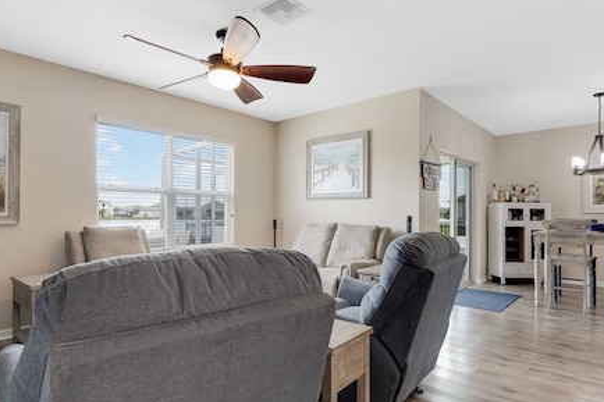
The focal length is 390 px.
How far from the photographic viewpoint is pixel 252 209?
5.64m

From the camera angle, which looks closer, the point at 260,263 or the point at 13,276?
the point at 260,263

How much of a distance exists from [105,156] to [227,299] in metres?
3.77

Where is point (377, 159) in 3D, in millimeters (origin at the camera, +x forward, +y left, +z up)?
(4822, -939, 510)

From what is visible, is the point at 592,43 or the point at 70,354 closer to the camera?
the point at 70,354

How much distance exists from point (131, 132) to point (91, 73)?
703mm

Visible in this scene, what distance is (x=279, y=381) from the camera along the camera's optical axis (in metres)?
1.13

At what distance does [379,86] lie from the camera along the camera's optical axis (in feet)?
14.6

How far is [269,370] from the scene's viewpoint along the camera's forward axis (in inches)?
43.0

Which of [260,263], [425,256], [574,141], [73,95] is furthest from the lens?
[574,141]

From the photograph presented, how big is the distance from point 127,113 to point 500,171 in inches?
239

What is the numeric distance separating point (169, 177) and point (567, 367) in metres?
4.31

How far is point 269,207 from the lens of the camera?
5900 mm

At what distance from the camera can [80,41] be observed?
3.32 metres

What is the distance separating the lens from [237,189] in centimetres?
545

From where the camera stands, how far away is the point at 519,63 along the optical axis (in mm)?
3732

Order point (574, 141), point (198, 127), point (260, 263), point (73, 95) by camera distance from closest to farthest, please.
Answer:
point (260, 263) → point (73, 95) → point (198, 127) → point (574, 141)

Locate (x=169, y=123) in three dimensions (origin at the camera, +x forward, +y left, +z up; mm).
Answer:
(4694, 1583, 922)

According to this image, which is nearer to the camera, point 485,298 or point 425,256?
point 425,256

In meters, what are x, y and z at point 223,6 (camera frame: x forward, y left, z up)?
(2.77, 0.55, 1.35)

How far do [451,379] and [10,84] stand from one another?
171 inches

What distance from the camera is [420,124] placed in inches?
176

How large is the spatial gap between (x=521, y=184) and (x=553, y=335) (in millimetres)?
3803
